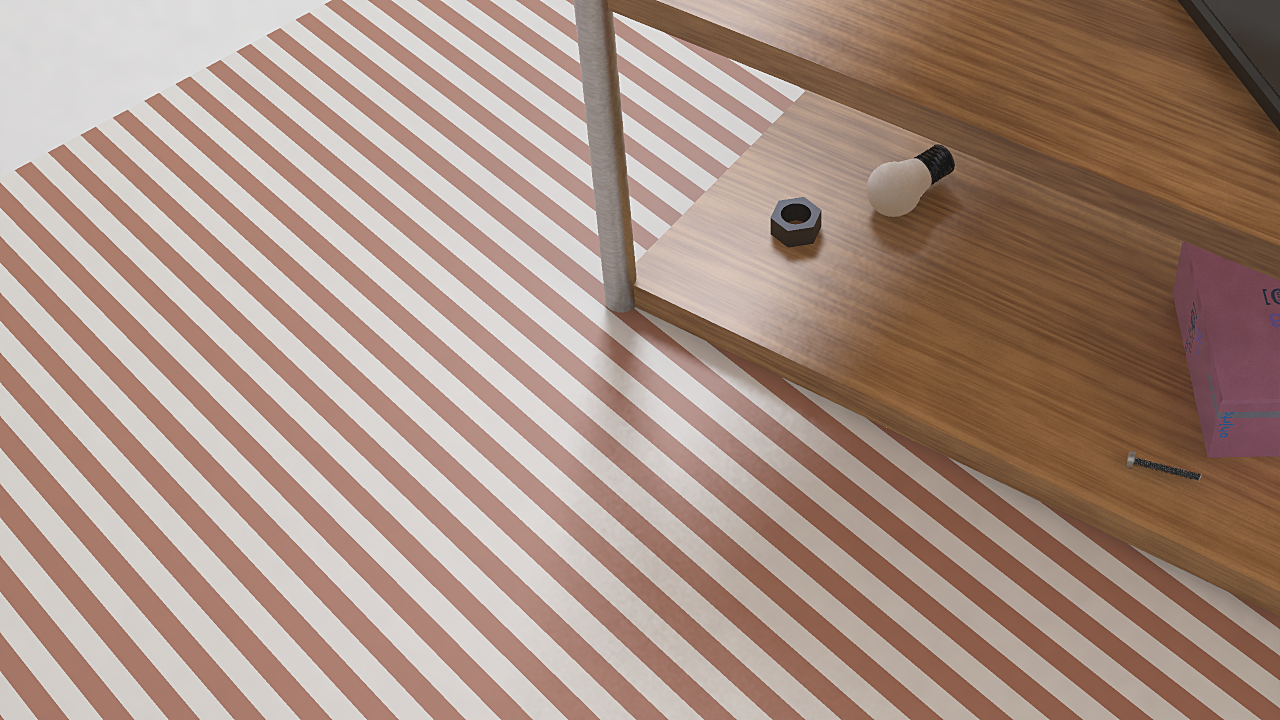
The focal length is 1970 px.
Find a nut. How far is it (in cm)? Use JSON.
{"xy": [795, 213], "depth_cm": 70.9}
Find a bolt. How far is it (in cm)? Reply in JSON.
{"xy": [1160, 467], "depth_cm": 62.1}
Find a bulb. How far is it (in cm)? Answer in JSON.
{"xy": [907, 180], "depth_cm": 69.6}
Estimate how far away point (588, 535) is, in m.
0.637
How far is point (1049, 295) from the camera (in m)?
0.679
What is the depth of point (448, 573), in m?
0.630
